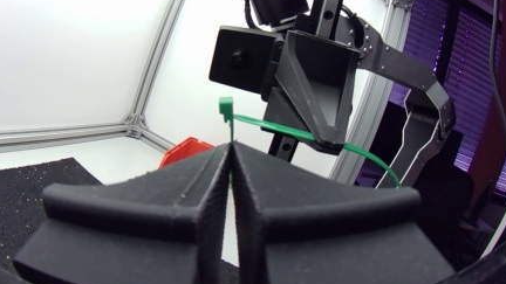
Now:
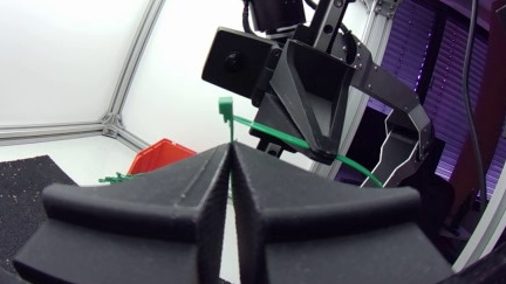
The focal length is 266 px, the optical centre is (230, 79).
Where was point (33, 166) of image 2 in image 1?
[59, 169]
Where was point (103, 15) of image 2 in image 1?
[124, 16]
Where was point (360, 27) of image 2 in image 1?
[379, 20]
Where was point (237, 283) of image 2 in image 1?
hidden
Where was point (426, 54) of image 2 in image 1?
[441, 45]
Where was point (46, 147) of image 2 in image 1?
[70, 150]
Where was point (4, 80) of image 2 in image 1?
[26, 83]
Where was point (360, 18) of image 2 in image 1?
[379, 11]
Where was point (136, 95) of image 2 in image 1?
[159, 94]
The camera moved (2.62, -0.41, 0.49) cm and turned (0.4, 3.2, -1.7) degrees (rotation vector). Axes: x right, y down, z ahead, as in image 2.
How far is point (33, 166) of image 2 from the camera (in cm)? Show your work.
Same point in image 1: (59, 169)
Lens distortion: too large to triangulate
Depth ≈ 45.8 cm
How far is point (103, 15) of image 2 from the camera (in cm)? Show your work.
Same point in image 1: (124, 16)
Lens distortion: too large to triangulate
Depth ≈ 73.1 cm
